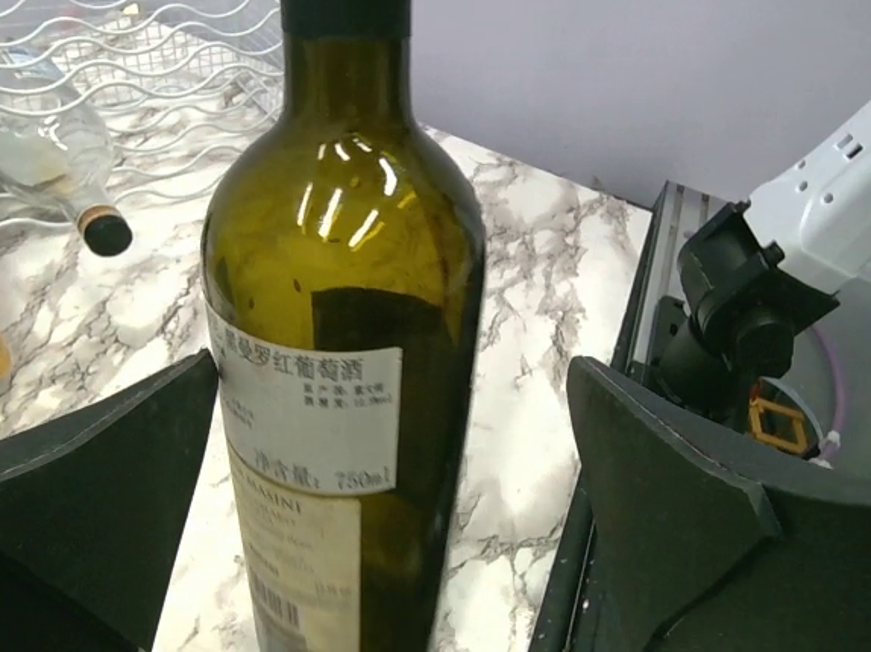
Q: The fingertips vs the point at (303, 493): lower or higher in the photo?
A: higher
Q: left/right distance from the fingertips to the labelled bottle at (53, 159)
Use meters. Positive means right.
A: -0.278
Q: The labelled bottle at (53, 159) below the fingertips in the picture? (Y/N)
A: N
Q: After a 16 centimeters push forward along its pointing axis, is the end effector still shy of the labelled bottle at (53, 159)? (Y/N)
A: Y
